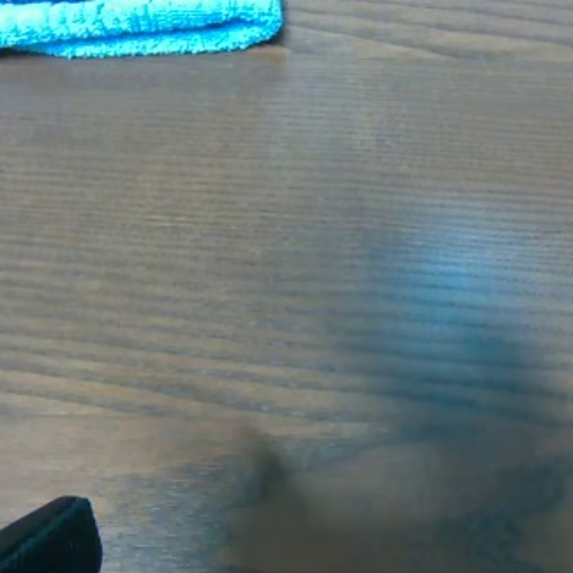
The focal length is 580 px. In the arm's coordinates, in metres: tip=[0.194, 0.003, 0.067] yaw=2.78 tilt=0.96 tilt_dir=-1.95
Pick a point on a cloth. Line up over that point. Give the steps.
Cloth: pixel (66, 27)
Spot straight below the gripper: (338, 568)
Offset right in the picture ≈ -0.124 m
Offset up in the picture ≈ 0.218 m
Picture right, in the arm's axes = (cos(yaw), sin(yaw)) = (cos(2.78), sin(2.78)) = (-0.935, 0.354)
Picture up, in the arm's axes = (-sin(yaw), cos(yaw)) = (-0.354, -0.935)
Move = offset right × picture right + offset up × picture up = -0.124 × (-0.935, 0.354) + 0.218 × (-0.354, -0.935) = (0.039, -0.248) m
Target = tip + move = (0.194, 0.003) + (0.039, -0.248) = (0.233, -0.245) m
Length of the move = √(0.039² + (-0.248)²) = 0.251 m
Lined up to begin with (within 0.02 m)? 0.251 ≥ 0.02, so no
